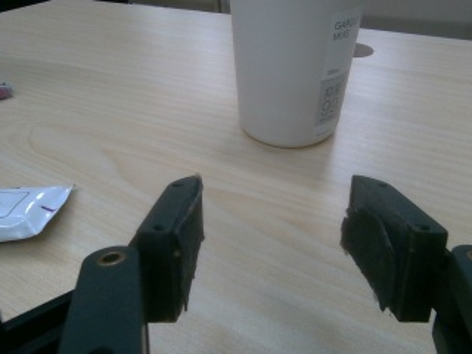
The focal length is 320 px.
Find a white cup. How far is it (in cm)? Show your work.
Location: (291, 67)
Opposite edges: (236, 73), (348, 73)
Size in pixels = 348 - 236 = 112 px
True size ~ 6.6 cm
Distance from the camera = focal length * true size / size in pixels = 320 * 6.6 / 112 = 18.9 cm
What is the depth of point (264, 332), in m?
0.124
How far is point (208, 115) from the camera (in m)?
0.246
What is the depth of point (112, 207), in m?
0.176
